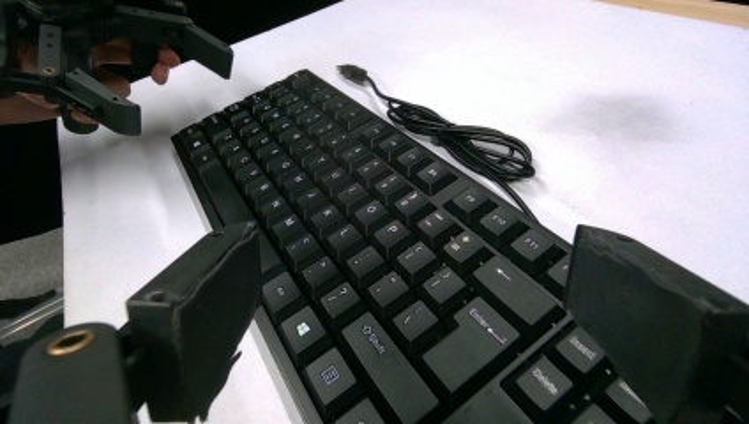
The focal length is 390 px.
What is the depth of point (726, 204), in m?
0.186
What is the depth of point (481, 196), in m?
0.188
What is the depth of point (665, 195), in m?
0.195
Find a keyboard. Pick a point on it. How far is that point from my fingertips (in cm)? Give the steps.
Where the fingertips would meet: pixel (404, 234), depth: about 11.2 cm
Keyboard: pixel (419, 331), depth: about 14.9 cm
Forward = object depth - fingertip depth = 14.9 - 11.2 = 3.7 cm
Right of the fingertips: about 0.9 cm
Down from the fingertips: about 4.0 cm
Distance = sqrt(forward^2 + right^2 + down^2) = sqrt(3.7^2 + 0.9^2 + 4.0^2) = 5.5 cm
